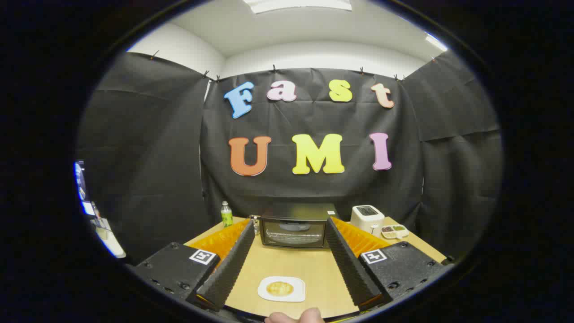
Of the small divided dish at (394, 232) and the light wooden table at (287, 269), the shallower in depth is the light wooden table.
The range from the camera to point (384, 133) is 36 inches.
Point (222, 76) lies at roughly 45 inches from the camera.
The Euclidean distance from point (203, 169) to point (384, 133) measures 56 inches.
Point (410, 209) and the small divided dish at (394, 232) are 21 inches apart.
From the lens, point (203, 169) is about 40 inches away.
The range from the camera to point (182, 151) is 33 inches.
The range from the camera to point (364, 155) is 37 inches.
